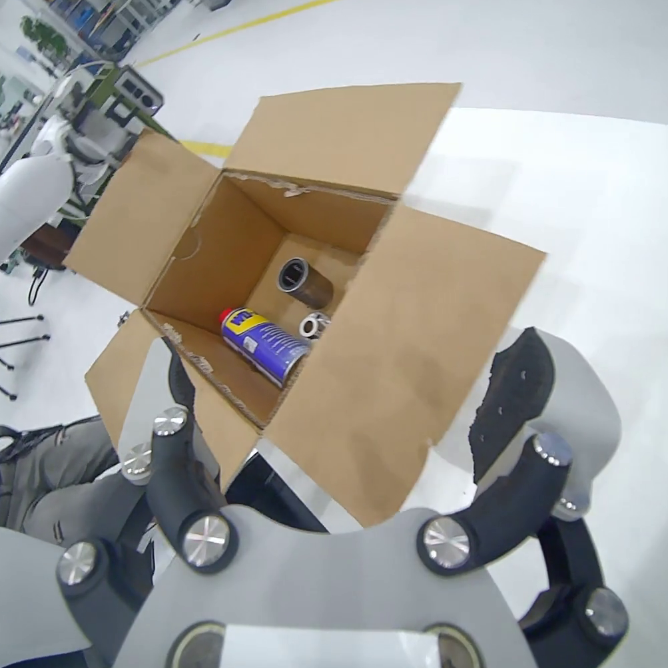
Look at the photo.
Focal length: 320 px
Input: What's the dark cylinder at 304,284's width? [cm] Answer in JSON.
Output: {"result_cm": 4.7}
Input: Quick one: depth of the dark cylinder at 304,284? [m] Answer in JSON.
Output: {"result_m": 0.423}
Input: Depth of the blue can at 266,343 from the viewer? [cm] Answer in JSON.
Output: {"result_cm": 41.8}
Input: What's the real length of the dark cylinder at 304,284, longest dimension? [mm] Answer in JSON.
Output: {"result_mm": 84}
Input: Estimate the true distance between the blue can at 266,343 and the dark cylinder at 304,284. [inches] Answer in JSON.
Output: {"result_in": 3.7}
